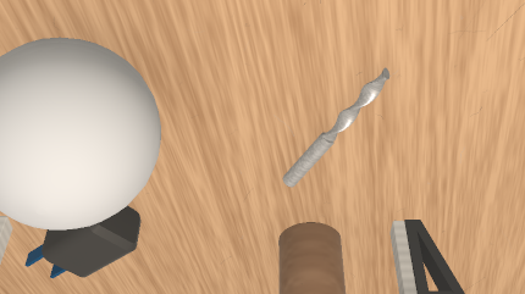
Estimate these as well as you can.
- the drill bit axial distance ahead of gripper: 3.1 inches
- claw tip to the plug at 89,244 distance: 5.2 inches
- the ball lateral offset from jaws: left 1.5 inches
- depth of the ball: 6.5 inches
